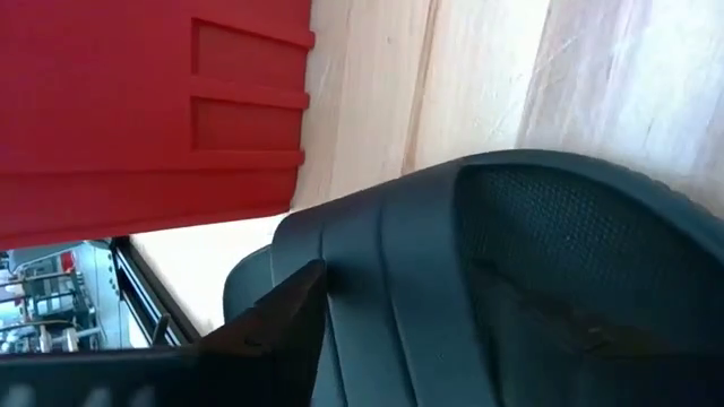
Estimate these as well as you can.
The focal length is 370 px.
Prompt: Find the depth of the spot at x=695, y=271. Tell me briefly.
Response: 81 millimeters from the camera.

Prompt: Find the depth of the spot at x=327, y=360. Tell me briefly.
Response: 119 millimeters from the camera.

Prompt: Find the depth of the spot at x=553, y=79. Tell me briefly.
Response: 114 millimeters from the camera.

